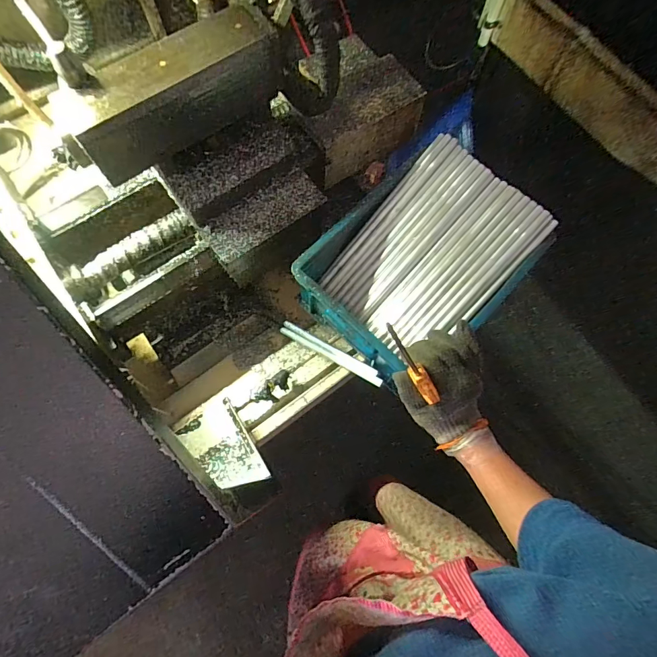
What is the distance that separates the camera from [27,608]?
0.678 ft

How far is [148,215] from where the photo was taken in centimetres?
73.4

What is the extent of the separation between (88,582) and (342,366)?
1.564 feet

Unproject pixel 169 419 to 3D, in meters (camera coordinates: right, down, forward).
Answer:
(-0.289, 0.165, 0.726)

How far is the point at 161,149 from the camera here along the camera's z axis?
516 mm

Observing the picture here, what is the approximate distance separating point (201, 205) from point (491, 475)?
1.749 ft

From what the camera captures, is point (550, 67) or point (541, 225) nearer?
point (541, 225)

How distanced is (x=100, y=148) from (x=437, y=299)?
1.624 feet

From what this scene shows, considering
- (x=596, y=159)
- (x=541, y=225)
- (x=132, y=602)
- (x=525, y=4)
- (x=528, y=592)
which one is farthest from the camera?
(x=596, y=159)

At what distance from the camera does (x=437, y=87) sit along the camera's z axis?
1.260 m

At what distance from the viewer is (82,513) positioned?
20.9cm

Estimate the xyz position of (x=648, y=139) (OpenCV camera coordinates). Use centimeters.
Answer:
(70.9, -41.8, 88.4)

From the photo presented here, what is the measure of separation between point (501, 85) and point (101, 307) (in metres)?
1.385

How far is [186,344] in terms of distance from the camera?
0.784 meters

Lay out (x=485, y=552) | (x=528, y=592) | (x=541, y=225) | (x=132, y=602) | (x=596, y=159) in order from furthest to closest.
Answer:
1. (x=596, y=159)
2. (x=541, y=225)
3. (x=485, y=552)
4. (x=528, y=592)
5. (x=132, y=602)

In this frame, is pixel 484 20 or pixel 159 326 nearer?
pixel 159 326

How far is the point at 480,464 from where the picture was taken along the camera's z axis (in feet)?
1.644

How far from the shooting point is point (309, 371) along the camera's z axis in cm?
75.2

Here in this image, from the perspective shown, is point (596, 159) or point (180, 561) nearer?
point (180, 561)

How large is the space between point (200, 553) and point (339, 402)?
21.42 inches

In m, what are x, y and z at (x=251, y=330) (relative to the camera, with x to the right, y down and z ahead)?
(-0.156, 0.005, 0.808)

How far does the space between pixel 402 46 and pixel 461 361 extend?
49.66 inches

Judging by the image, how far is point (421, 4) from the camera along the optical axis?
3.992 feet
